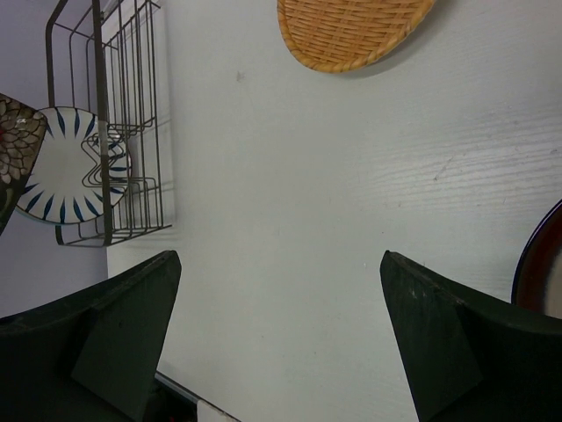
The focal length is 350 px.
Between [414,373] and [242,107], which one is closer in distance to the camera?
[414,373]

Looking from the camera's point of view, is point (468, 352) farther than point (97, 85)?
No

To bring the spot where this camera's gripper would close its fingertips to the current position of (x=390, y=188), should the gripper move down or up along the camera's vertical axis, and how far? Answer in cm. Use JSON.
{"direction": "up", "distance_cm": 3.9}

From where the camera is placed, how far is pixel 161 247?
22.87 inches

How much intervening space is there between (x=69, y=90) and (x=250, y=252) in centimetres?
62.0

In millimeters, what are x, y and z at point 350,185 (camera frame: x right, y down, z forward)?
(67, -22, 319)

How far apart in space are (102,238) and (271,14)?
0.623 meters

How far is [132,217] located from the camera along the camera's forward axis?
0.648 metres

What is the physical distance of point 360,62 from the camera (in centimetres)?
28.2

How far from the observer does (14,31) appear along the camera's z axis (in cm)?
68.3

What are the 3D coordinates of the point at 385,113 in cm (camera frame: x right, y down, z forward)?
(9.1, -8.1, 29.3)

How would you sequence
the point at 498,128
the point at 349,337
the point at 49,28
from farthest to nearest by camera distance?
the point at 49,28 → the point at 349,337 → the point at 498,128

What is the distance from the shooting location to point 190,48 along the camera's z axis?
1.649 feet

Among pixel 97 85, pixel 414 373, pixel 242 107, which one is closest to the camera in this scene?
pixel 414 373

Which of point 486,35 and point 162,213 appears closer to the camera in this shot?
point 486,35

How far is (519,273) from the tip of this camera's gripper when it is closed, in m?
0.162

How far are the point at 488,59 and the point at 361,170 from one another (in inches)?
4.85

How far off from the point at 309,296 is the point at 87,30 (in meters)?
0.801

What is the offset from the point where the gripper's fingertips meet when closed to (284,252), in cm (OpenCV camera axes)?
(0.7, 2.6, 23.1)

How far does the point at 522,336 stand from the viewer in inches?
2.39

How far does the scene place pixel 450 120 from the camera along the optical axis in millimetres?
256

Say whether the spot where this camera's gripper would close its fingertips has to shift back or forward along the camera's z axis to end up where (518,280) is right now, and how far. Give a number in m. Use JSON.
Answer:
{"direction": "forward", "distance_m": 0.062}

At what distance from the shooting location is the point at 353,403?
0.323m

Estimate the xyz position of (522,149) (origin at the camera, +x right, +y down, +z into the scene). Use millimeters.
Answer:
(161, -39, 226)

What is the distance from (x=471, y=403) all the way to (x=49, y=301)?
83.2 centimetres

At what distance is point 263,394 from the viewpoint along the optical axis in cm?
41.2

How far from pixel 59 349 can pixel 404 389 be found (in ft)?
0.956
